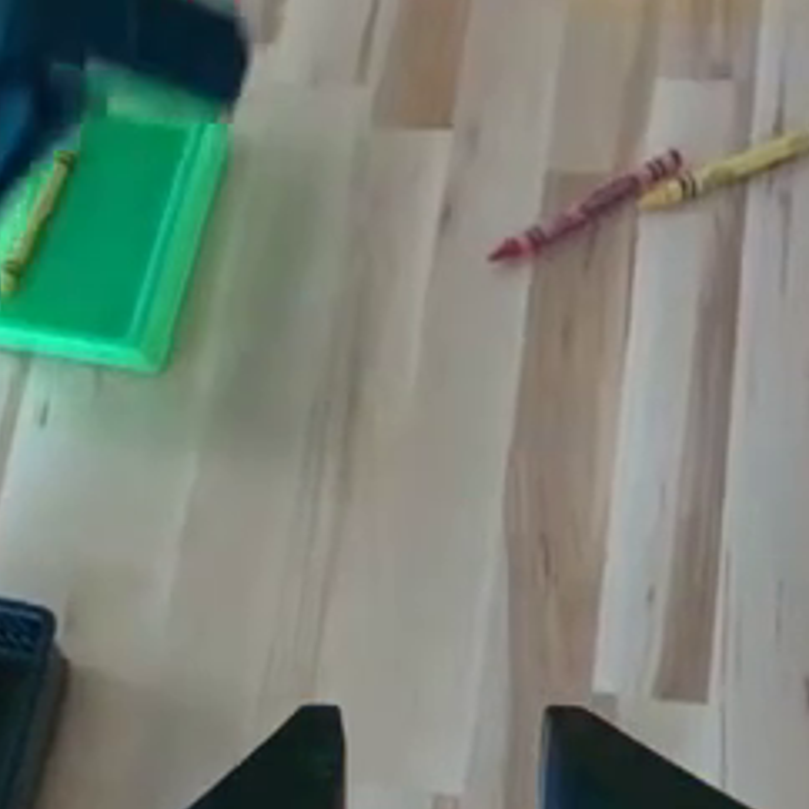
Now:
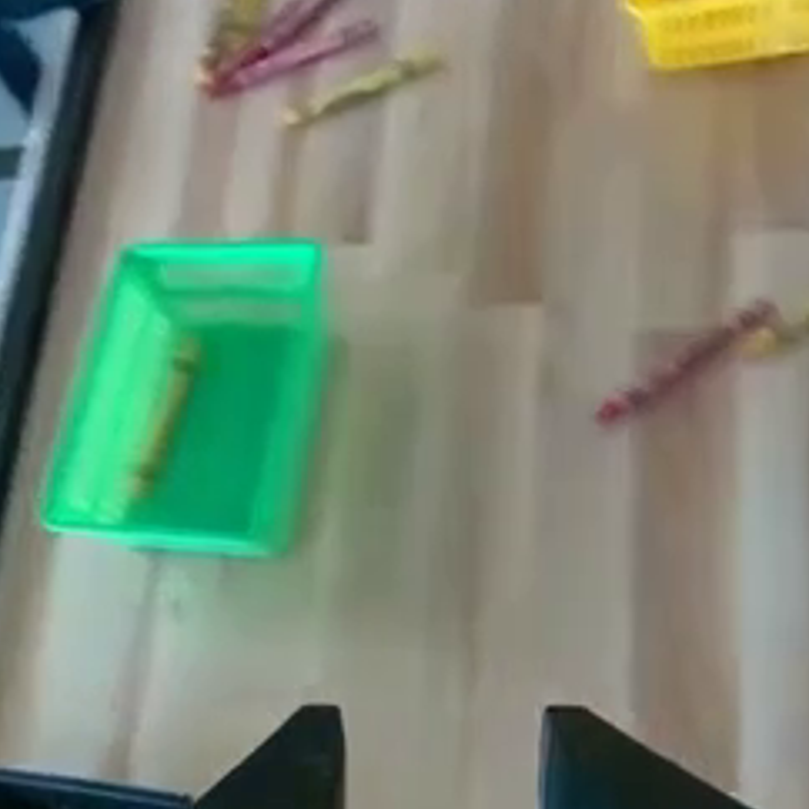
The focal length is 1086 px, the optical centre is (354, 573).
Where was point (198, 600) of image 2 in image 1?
[67, 407]
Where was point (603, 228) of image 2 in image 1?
[523, 57]
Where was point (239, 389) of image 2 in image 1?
[124, 187]
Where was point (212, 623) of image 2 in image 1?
[79, 432]
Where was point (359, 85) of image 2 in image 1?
out of view
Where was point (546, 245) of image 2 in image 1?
[463, 68]
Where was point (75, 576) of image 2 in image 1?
out of view
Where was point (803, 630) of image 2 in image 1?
[676, 485]
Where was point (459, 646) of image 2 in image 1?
[335, 476]
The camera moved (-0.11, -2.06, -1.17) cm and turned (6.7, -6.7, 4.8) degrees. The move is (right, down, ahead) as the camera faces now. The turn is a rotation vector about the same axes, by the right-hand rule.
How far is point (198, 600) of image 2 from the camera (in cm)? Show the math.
Same point in image 1: (67, 407)
Lens distortion: small
Without the rotation = (67, 407) rotated by (-6.7, 6.7, -4.8) degrees = (194, 556)
Disparity in y = 556 - 600 = -44 px
Pixels from centre = 556 - 573 = -17 px
Depth = (focal length * move down - pixels from centre * move ahead) / disparity = (1086 * (-2.06) - (-17) * (-1.17)) / (-44) = (-2237.16 - 19.89) / (-44) = -2257.05 / (-44) = 51.3 cm
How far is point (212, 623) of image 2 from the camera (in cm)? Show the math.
Same point in image 1: (79, 432)
Lens distortion: small
Without the rotation = (79, 432) rotated by (-6.7, 6.7, -4.8) degrees = (207, 579)
Disparity in y = 579 - 623 = -44 px
Pixels from centre = 579 - 573 = 6 px
Depth = (focal length * move down - pixels from centre * move ahead) / disparity = (1086 * (-2.06) - 6 * (-1.17)) / (-44) = (-2237.16 - (-7.02)) / (-44) = -2230.14 / (-44) = 50.7 cm
